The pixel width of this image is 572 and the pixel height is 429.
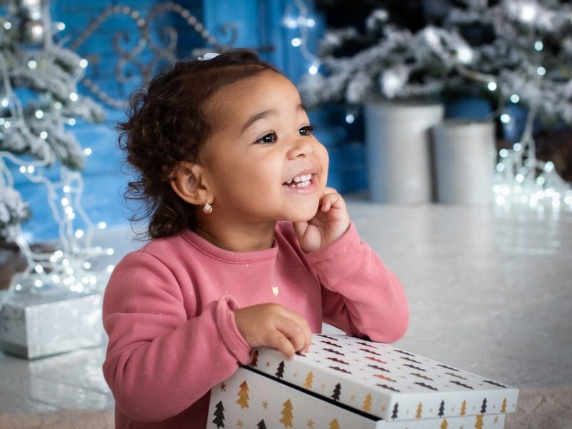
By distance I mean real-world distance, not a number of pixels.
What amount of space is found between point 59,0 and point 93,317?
65.1 inches

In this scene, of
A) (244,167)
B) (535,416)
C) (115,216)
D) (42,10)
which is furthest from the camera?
(115,216)

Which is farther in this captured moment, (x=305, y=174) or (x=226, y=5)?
(x=226, y=5)

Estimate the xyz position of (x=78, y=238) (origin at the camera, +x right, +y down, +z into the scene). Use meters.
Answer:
(-0.70, 0.08, 2.84)

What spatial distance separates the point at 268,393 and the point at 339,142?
3.11m

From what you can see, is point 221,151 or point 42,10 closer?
point 221,151

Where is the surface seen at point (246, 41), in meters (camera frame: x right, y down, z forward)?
(-0.17, -0.74, 3.60)

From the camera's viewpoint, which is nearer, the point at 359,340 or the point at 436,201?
the point at 359,340

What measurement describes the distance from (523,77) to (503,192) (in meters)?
0.49

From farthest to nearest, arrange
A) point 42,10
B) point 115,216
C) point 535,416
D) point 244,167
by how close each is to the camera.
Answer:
point 115,216, point 42,10, point 535,416, point 244,167

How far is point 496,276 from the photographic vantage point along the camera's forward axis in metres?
2.27

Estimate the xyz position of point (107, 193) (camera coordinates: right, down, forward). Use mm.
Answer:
(-667, -79, 3156)

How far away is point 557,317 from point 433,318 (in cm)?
27

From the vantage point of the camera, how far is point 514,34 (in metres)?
3.44

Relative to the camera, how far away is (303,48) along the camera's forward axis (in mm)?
3705

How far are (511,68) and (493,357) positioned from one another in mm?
2222

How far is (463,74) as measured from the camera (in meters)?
3.57

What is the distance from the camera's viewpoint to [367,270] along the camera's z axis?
1.05 metres

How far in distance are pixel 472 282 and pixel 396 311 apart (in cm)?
119

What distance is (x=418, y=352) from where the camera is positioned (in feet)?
5.60

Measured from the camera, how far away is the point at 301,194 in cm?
99

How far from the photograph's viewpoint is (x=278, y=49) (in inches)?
144

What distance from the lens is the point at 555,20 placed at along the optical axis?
340 centimetres
